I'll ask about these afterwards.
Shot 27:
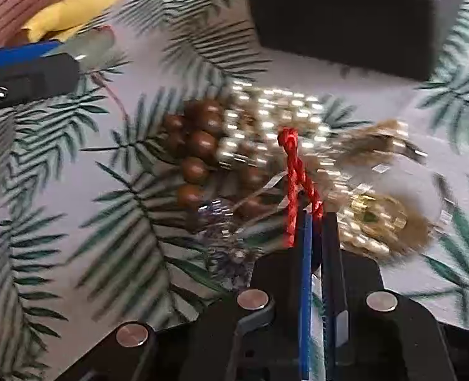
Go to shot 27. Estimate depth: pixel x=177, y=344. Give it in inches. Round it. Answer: 3 inches
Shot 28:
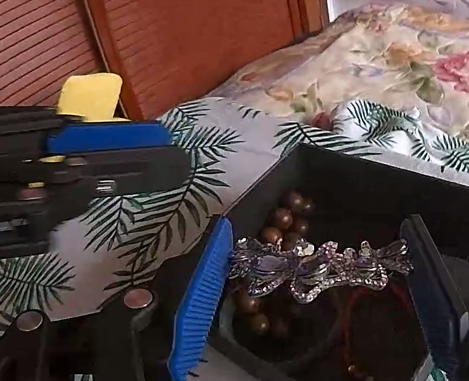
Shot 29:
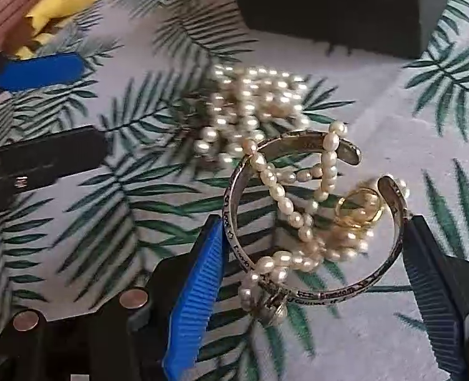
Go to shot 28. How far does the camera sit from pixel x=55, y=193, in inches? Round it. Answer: 5 inches
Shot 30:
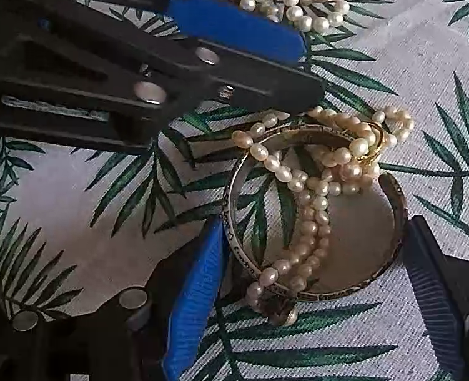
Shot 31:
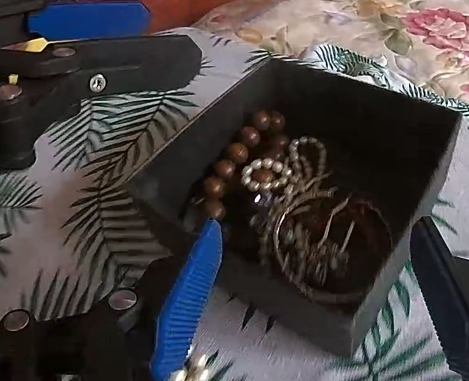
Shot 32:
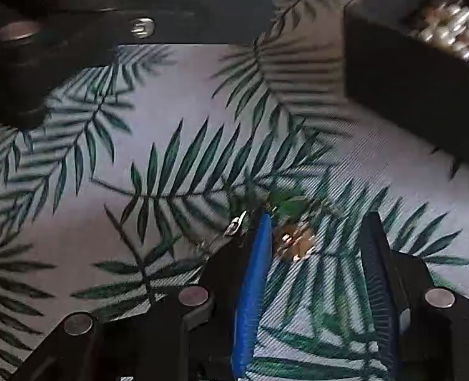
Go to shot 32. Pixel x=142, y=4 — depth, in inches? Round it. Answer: 3 inches
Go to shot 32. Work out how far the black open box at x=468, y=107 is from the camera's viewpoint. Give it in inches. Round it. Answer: 5 inches
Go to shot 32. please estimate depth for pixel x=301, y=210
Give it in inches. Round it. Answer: 6 inches
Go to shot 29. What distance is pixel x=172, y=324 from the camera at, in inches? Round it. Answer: 3 inches
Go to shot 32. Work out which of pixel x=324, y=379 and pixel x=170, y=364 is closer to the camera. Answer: Pixel x=170, y=364
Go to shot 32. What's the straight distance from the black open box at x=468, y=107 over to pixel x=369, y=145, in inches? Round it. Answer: 2 inches
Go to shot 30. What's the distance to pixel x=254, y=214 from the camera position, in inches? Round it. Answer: 5 inches
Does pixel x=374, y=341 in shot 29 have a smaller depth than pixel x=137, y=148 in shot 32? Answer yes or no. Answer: Yes
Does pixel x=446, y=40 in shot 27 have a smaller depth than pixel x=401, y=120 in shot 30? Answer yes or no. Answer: No
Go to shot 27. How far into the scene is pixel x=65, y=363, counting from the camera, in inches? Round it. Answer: 7 inches
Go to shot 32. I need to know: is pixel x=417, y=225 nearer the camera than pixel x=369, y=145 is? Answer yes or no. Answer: Yes
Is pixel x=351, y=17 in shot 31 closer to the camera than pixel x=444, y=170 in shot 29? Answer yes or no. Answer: No
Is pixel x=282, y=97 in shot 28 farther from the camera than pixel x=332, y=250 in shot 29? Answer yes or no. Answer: Yes
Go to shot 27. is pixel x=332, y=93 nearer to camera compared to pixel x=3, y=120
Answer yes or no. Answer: Yes
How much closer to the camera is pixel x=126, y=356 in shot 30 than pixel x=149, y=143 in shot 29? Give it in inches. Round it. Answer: 6 inches
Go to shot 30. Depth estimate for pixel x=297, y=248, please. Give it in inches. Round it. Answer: 5 inches
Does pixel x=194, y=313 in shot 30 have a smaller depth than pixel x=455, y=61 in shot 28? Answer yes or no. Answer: Yes
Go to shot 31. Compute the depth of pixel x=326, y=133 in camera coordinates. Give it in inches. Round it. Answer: 9 inches
